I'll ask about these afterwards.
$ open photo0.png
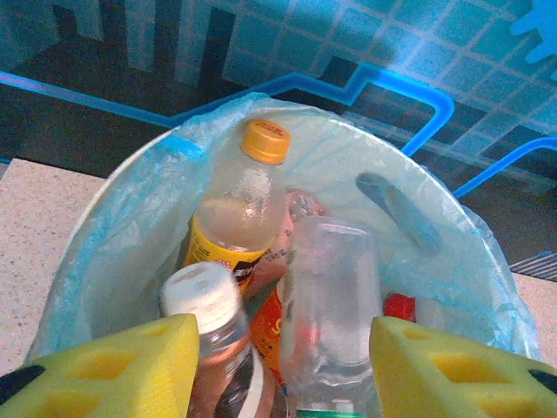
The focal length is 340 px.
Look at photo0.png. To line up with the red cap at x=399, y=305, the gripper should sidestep right.
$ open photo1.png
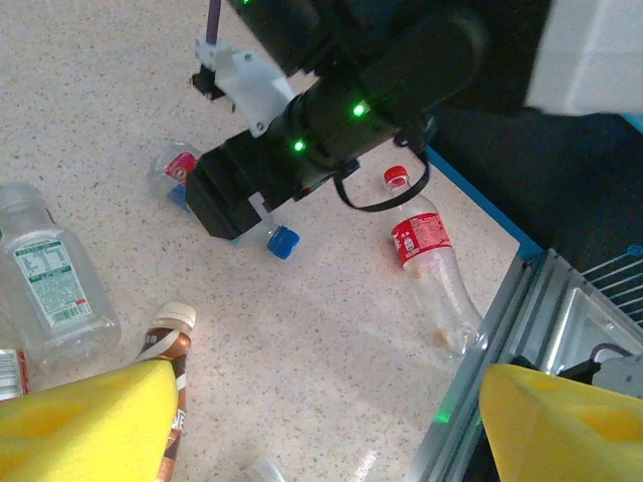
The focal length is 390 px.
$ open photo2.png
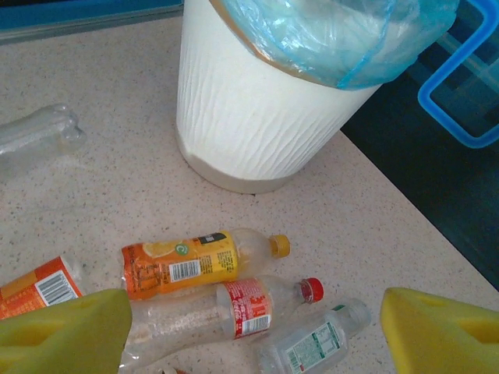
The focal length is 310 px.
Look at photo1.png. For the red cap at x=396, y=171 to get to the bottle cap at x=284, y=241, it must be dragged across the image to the left.
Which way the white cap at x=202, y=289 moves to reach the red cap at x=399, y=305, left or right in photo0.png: right.
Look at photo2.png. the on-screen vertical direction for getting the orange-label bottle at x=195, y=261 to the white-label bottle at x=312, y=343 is down
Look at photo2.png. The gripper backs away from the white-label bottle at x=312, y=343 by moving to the left.
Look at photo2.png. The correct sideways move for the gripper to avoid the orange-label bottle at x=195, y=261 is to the right.
